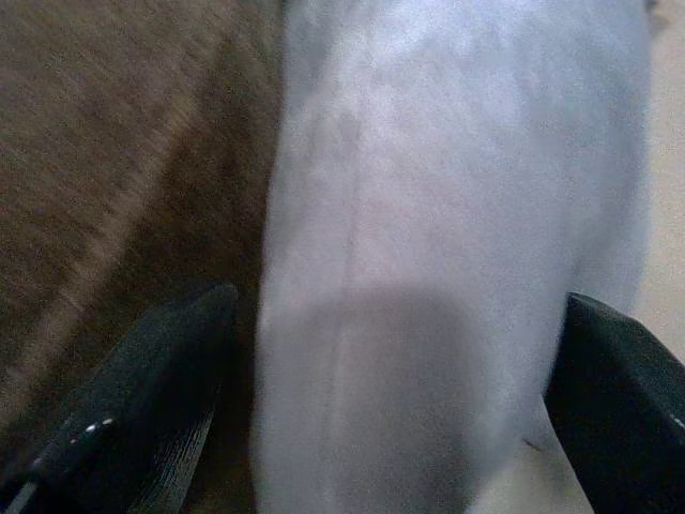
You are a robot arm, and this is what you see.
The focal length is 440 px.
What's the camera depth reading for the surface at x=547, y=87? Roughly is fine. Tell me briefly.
Roughly 4 in from the viewpoint.
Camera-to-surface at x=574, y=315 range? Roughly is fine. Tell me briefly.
Maybe 3 in.
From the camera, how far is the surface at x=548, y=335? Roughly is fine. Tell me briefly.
Roughly 3 in.
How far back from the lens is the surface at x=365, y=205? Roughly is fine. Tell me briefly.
3 in from the camera.
